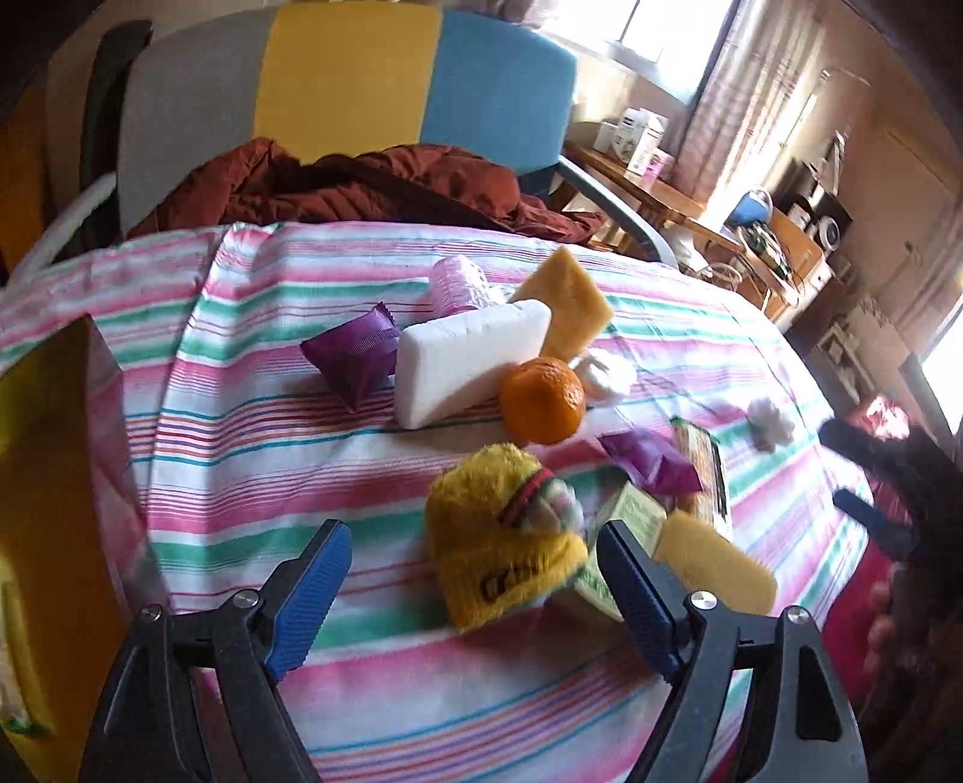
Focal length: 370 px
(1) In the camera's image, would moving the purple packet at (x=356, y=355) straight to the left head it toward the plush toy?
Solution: No.
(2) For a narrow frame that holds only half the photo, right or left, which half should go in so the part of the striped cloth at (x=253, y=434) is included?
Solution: Left.
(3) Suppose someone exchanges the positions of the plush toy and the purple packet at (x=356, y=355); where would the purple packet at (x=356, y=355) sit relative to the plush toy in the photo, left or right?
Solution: Right.
